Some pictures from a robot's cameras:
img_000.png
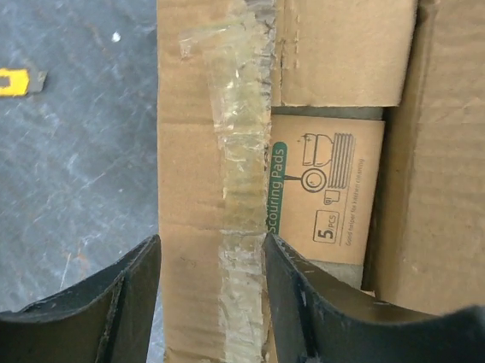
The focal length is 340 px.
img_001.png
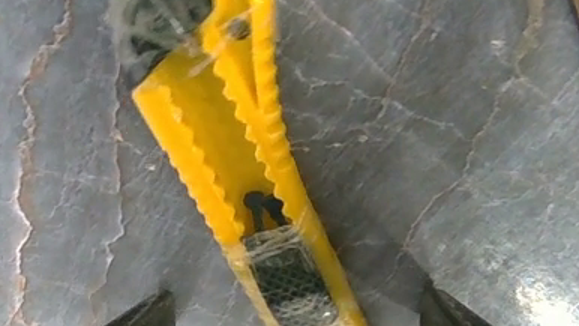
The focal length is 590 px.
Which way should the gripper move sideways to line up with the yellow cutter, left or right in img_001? Left
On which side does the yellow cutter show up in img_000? Left
